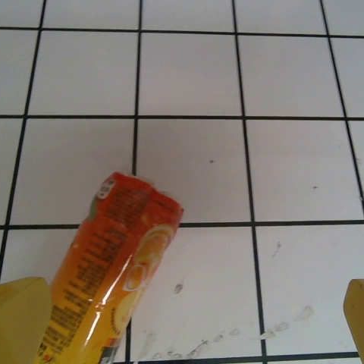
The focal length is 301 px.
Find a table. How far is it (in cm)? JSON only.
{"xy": [293, 151], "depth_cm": 27.2}
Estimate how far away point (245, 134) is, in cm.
27.5
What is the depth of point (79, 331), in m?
0.165
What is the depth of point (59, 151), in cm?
26.0
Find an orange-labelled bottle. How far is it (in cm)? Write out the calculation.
Position in the image: (119, 273)
Edge pixels: (63, 259), (139, 296)
Apparent size = sqrt((139 - 63)^2 + (296 - 259)^2) = 85 px
Physical size ≈ 5.3 cm
Depth = focal length * physical size / apparent size = 301 * 5.3 / 85 = 18.8 cm
